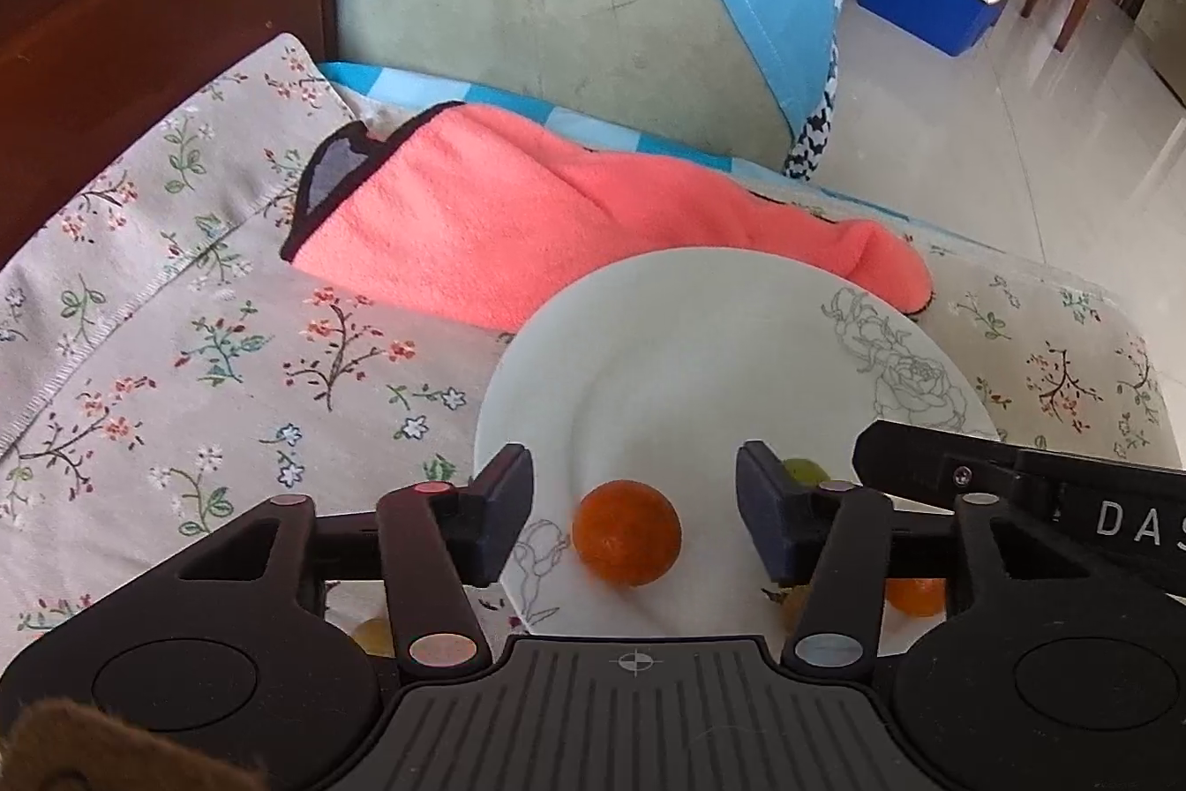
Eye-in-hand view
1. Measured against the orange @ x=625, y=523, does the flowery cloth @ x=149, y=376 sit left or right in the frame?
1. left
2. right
1
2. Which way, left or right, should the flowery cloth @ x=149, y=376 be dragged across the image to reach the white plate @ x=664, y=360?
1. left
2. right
2
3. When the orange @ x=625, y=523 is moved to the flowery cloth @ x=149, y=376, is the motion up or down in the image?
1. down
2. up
2
